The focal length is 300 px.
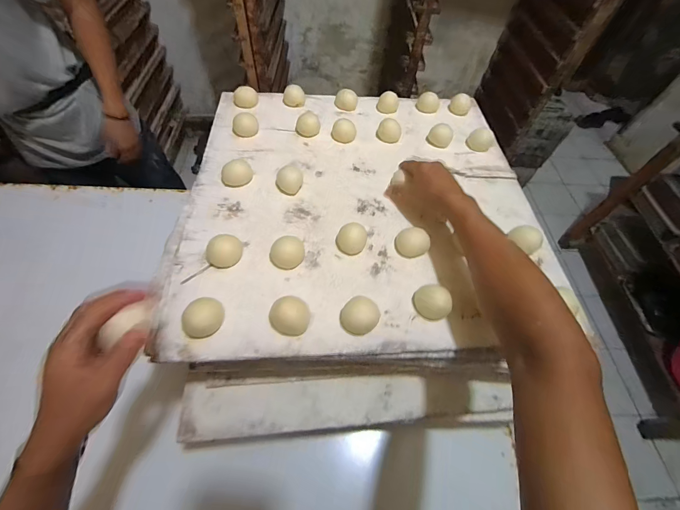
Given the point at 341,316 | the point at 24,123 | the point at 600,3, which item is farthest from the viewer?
the point at 600,3

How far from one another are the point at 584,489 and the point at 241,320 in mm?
352

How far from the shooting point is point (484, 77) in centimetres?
179.4

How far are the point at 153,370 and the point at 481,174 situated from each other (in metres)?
0.728

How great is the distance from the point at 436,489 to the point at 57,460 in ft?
1.754

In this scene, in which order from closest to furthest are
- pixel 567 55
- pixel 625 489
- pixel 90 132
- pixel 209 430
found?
pixel 625 489
pixel 209 430
pixel 90 132
pixel 567 55

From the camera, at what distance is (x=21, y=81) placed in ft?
2.340

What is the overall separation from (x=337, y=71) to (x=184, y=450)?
189.2cm

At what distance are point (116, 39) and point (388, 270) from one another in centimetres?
186.3

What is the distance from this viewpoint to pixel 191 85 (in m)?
1.852

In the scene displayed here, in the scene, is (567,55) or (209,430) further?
(567,55)

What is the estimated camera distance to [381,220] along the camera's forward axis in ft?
1.623

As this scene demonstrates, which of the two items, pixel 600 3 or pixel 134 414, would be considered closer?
pixel 134 414

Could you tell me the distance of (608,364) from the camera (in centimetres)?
147.6

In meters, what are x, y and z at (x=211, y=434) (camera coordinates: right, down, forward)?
(-0.183, 0.255, 0.428)

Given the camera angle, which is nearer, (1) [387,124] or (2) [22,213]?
(1) [387,124]

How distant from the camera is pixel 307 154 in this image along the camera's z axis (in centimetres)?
56.8

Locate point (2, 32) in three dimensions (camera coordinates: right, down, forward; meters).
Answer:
(-0.714, -0.471, 0.640)

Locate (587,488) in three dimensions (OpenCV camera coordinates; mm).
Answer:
(166, 156, 202)

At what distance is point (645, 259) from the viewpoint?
1.389 m

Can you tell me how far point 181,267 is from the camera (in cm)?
41.4

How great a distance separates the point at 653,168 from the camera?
4.465ft

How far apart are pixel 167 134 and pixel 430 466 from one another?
77.88 inches
